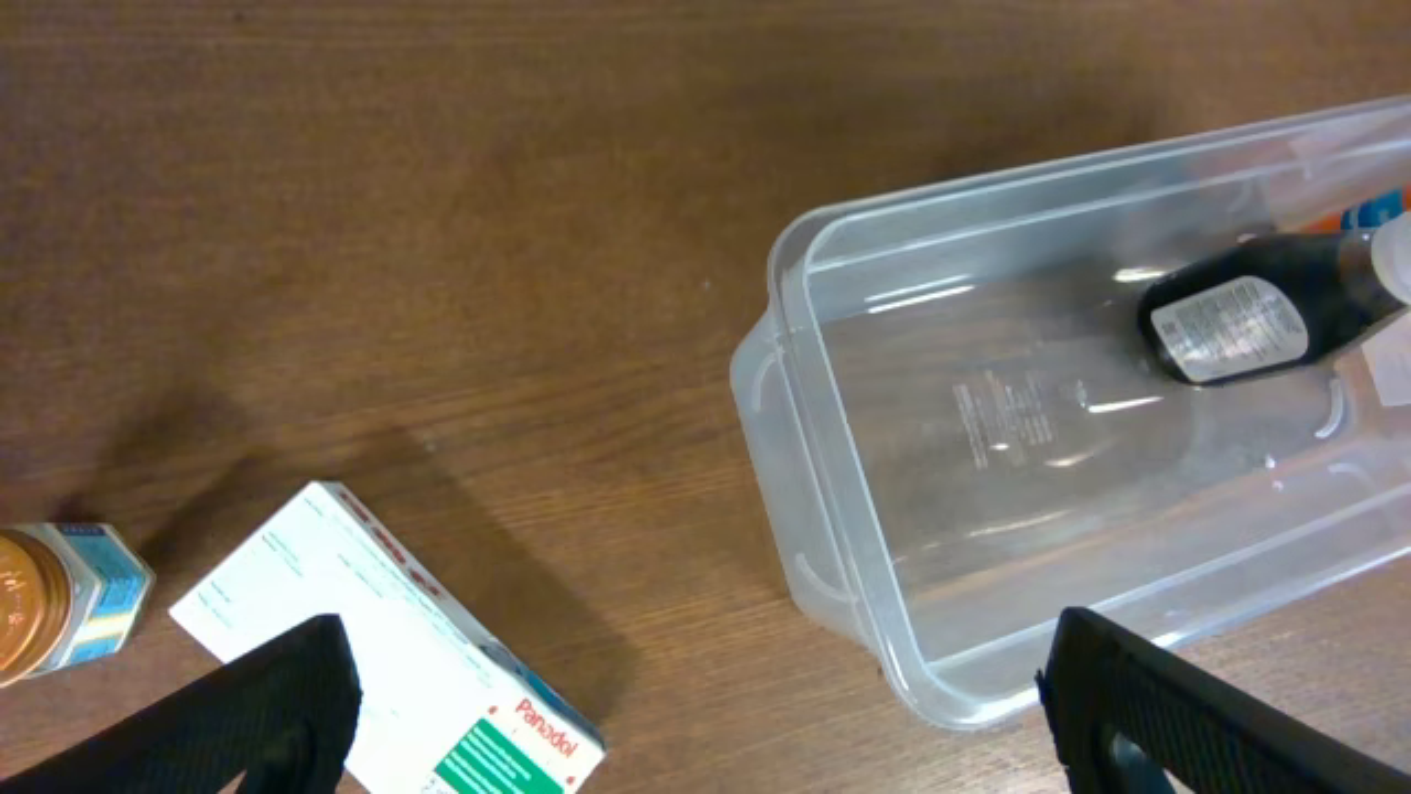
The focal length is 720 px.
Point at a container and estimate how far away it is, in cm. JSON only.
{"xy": [76, 583], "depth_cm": 18.3}
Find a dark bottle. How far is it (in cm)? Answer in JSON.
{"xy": [1266, 307], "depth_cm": 25.3}
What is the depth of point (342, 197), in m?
0.256
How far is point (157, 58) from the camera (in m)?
0.251
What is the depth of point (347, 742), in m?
0.094
